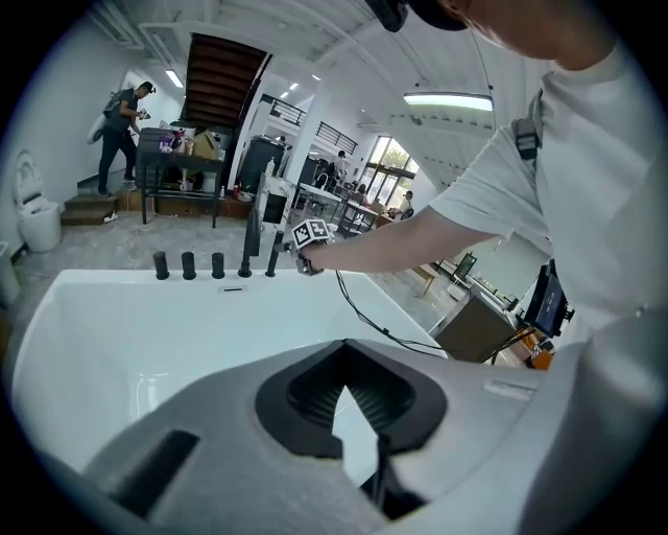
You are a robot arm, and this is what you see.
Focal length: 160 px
Question: How far into the scene is the spot at 194,226, counting from the camera? Answer in meters. Round it. Answer in JSON.
Answer: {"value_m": 1.6}

Question: 0.4 m — is the spot at 335,280 closer than that to the camera? Answer in JSON.
Answer: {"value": false}

Question: Tell me the distance from the camera to the spot at 436,134. Answer in meters. Round it. Answer in JSON.
Answer: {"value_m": 2.3}

Question: What distance separates the spot at 427,310 from the camera? Answer in meters. Round it. Answer in JSON.
Answer: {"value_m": 2.3}

Question: Is the spot at 378,187 at less than 8.1 m from the camera? Answer in JSON.
Answer: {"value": true}

Question: how far away is the spot at 408,143 from the camera in this shot
Answer in meters. Round it. Answer in JSON.
Answer: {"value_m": 3.3}

Question: From the camera, how far is the spot at 267,288? Answer in meters. Round it. Answer in JSON.
Answer: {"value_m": 0.6}

